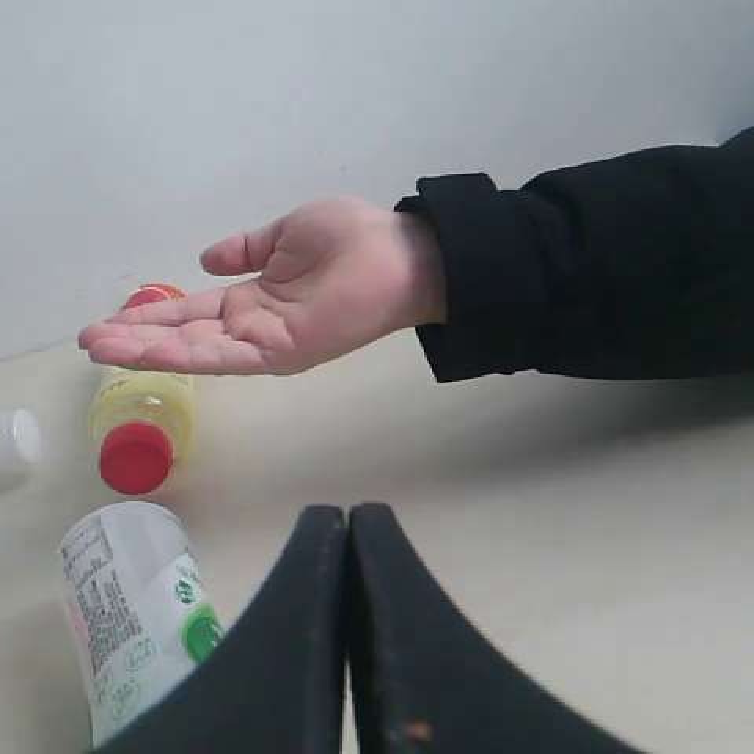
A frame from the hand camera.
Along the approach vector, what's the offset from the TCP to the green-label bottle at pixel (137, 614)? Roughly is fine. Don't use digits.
Fifteen centimetres
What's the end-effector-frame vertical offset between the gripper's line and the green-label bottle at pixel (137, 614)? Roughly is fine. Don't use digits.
Thirteen centimetres down
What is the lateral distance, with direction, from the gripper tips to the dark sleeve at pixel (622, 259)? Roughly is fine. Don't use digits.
Twelve centimetres right
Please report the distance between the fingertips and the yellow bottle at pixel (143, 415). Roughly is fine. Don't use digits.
Thirty-six centimetres
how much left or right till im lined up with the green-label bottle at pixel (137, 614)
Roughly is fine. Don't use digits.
Eight centimetres left
